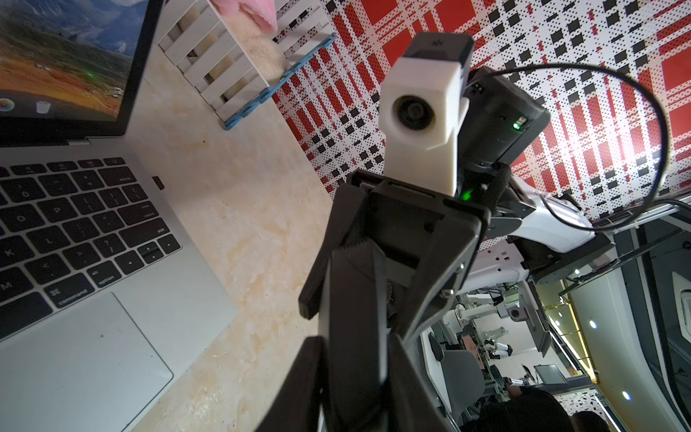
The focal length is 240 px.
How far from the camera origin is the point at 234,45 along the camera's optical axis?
0.350 meters

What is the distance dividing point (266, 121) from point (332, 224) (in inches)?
18.64

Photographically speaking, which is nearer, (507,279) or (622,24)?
(507,279)

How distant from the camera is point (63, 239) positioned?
0.586 ft

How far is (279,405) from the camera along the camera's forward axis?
0.061m

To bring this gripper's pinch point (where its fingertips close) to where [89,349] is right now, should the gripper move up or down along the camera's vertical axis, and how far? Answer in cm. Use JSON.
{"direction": "down", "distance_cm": 3.8}

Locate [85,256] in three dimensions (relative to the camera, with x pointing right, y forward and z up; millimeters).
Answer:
(-202, 186, -31)

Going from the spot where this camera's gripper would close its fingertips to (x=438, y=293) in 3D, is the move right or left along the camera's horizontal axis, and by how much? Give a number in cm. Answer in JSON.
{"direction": "right", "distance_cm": 5.7}

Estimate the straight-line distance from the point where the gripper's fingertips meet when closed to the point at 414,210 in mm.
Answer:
91

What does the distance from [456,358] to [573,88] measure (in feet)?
4.527

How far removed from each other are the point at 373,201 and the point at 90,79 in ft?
0.799

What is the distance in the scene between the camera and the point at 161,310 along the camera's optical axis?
0.215 meters

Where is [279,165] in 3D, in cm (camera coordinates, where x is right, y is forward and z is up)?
(-14.7, 51.7, 9.6)

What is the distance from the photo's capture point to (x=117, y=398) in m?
0.171

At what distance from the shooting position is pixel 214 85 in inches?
14.97

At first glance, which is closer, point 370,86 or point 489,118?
point 489,118

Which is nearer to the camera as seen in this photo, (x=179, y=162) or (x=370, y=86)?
(x=179, y=162)

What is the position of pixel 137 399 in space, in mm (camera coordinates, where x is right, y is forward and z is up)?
(-157, 180, -129)

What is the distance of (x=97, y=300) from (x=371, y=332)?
8.89 inches

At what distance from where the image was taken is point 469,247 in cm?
13.4

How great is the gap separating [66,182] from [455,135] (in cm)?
29.2

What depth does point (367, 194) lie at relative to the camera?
169 millimetres

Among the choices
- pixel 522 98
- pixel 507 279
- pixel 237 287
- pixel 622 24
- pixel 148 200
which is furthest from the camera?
pixel 622 24

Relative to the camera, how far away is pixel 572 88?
577mm

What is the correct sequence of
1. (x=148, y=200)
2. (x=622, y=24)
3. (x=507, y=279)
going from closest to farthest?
(x=148, y=200) < (x=507, y=279) < (x=622, y=24)

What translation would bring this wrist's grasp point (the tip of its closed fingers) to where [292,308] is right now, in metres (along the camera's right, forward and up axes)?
(-0.088, 0.279, -0.086)
